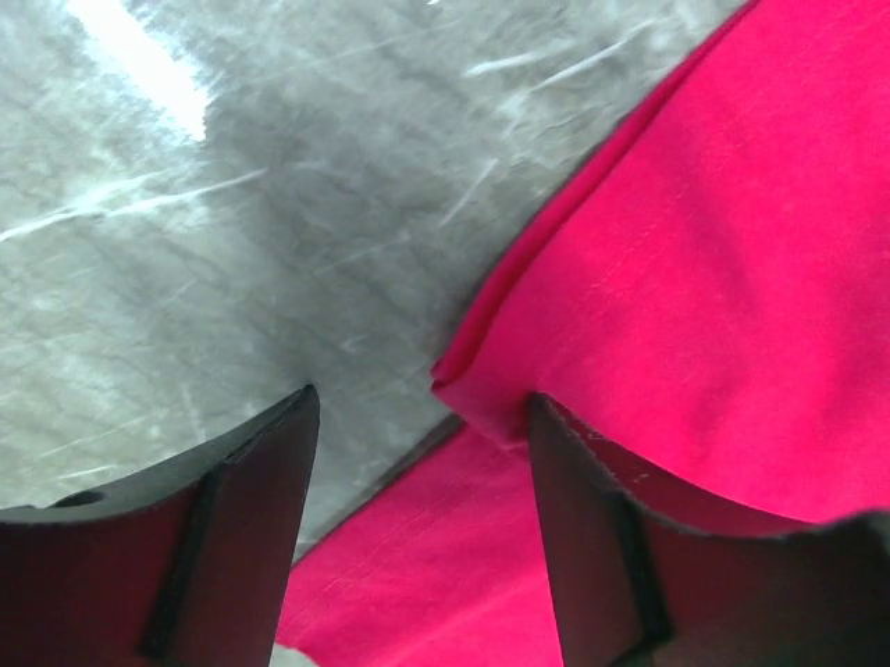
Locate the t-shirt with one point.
(696, 307)
